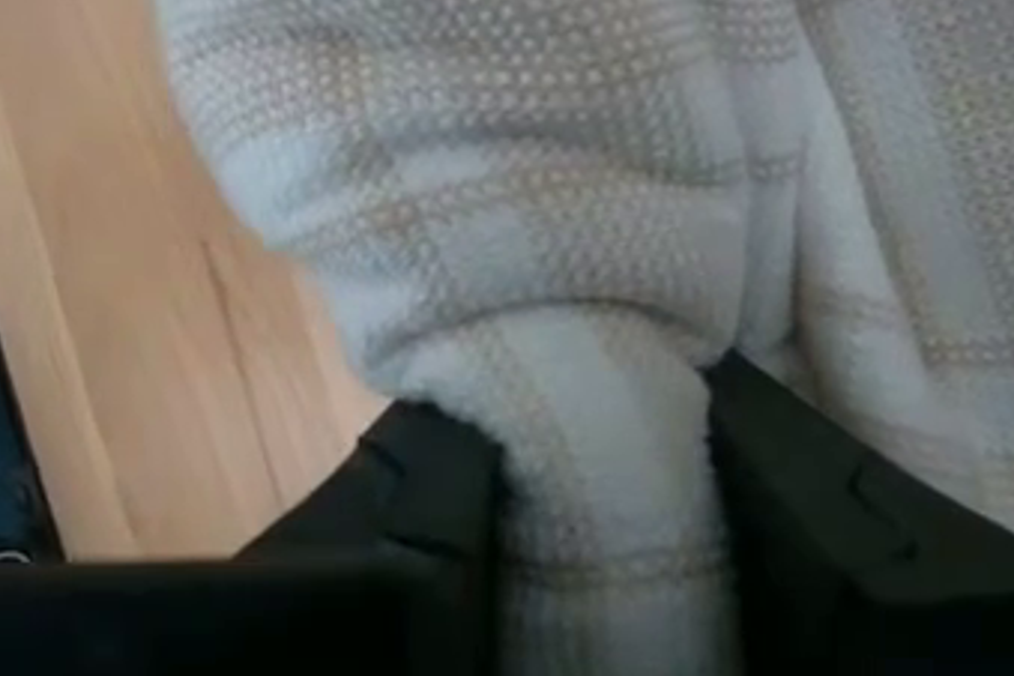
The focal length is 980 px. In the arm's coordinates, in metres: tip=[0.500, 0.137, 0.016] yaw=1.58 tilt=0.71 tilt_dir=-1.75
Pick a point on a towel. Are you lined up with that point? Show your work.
Towel: pixel (599, 402)
Going straight down, the gripper lands at: (663, 326)
Error right in the picture ≈ 0.017 m (as if seen from straight overhead; perspective puts the point's pixel left of the landing spot)
Error up in the picture ≈ 0.009 m (as if seen from straight overhead; perspective puts the point's pixel below the landing spot)
Picture right, in the arm's axes = (cos(yaw), sin(yaw)) = (cos(1.58), sin(1.58)) = (-0.009, 1.000)
Picture up, in the arm's axes = (-sin(yaw), cos(yaw)) = (-1.000, -0.009)
Move = error right · picture right + error up · picture up = 0.017 · (-0.009, 1.000) + 0.009 · (-1.000, -0.009) = (-0.009, 0.017) m
New position = tip + move = (0.500, 0.137) + (-0.009, 0.017) = (0.491, 0.154) m
Distance to move = √((-0.009)² + 0.017²) = 0.019 m
Lined up (within 0.02 m)? 0.019 < 0.02, so yes
